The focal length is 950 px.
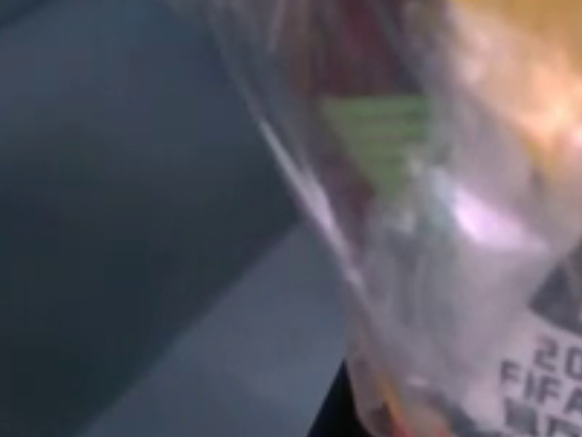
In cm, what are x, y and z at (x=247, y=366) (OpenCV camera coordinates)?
(-1.2, 4.6, 31.4)

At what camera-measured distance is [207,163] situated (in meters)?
0.378

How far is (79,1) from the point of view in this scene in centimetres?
43.7

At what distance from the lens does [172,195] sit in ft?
1.195

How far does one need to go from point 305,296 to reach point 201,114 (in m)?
0.098

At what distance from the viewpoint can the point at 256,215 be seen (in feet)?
1.182

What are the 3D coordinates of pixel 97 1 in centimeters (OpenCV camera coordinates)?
(-7.7, -9.1, 43.8)

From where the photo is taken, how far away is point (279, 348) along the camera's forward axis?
0.319 metres

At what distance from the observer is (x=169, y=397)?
0.997ft

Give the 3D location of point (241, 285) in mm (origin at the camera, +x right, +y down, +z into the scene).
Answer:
(-14, 22, 337)

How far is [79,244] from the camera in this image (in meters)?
0.345

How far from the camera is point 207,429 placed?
0.297m

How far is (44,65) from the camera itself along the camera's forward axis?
1.335ft
